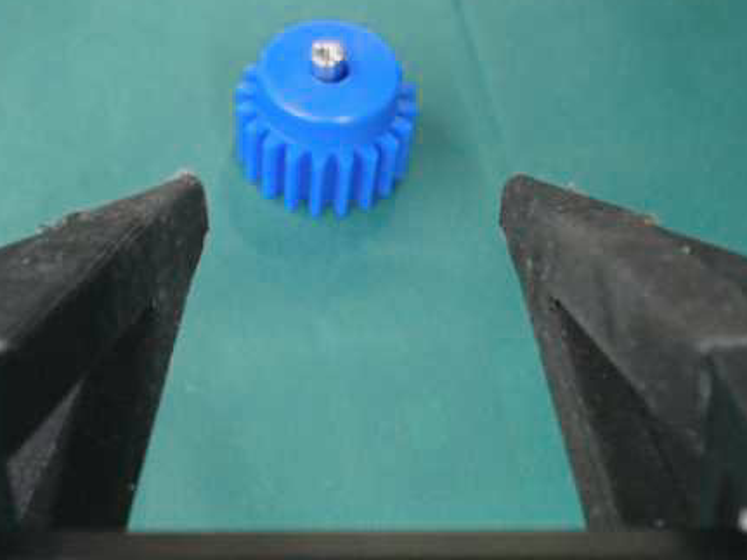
Q: How wide is the small gear, so I know how far to open the claw?
(A) 3.1 centimeters
(B) 6.4 centimeters
A: B
Q: Find the depth of the small gear.
(A) 23.0 centimeters
(B) 13.9 centimeters
(C) 63.2 centimeters
(D) 38.1 centimeters
A: D
